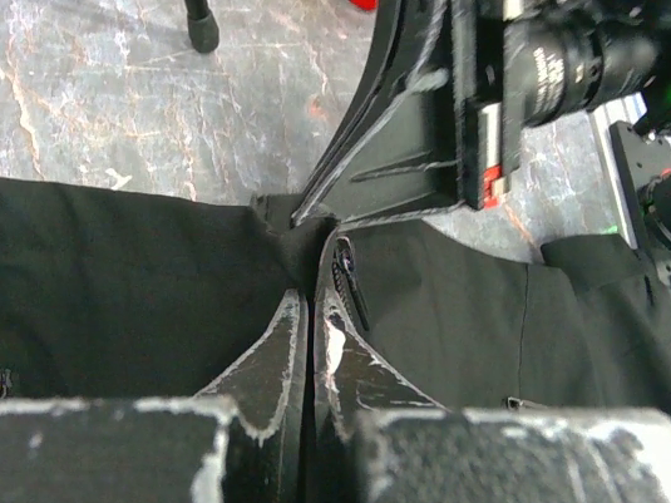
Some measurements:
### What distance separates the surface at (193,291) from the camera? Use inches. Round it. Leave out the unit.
11

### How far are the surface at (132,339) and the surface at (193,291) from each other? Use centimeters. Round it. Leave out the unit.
4

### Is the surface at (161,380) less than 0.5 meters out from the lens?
Yes.

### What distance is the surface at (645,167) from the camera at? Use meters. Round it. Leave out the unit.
0.48

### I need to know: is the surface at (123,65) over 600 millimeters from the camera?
No.

